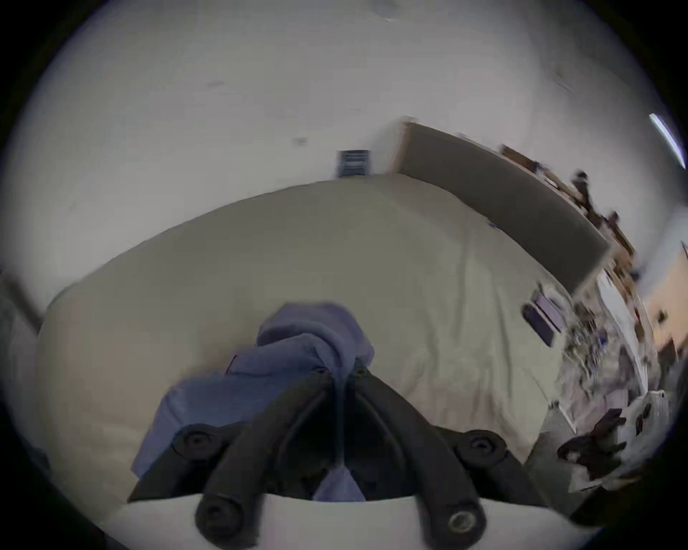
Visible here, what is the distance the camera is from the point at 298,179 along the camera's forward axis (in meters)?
0.841

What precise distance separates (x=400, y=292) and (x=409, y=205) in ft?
1.459

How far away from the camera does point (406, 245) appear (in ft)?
1.821

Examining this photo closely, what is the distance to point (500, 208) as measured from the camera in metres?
0.645

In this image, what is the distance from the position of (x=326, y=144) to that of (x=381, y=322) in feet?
2.687

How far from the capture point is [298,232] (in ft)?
1.828

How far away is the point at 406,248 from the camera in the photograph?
1.787ft

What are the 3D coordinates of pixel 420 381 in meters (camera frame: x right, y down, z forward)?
(0.132, 0.183, 0.307)

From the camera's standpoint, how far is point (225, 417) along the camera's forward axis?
0.685ft

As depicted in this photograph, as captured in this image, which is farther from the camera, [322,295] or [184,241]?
[184,241]

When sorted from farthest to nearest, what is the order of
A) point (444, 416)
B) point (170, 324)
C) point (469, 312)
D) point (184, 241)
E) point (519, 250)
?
point (519, 250) > point (184, 241) > point (469, 312) > point (170, 324) > point (444, 416)

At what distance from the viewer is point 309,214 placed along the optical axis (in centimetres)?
63.1

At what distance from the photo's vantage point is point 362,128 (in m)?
0.831

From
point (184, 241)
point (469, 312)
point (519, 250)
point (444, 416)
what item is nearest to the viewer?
point (444, 416)

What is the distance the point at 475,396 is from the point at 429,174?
0.947 meters

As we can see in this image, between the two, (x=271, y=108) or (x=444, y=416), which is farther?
(x=271, y=108)

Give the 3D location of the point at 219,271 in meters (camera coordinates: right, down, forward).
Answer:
(-0.300, -0.011, 0.432)

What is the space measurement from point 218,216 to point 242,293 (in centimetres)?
39.1

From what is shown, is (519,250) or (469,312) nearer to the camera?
(469,312)

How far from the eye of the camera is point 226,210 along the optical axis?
0.633 m

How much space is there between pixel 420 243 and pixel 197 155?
807mm

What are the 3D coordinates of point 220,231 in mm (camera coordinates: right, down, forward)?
(-382, -137, 544)

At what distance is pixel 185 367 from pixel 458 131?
2077mm
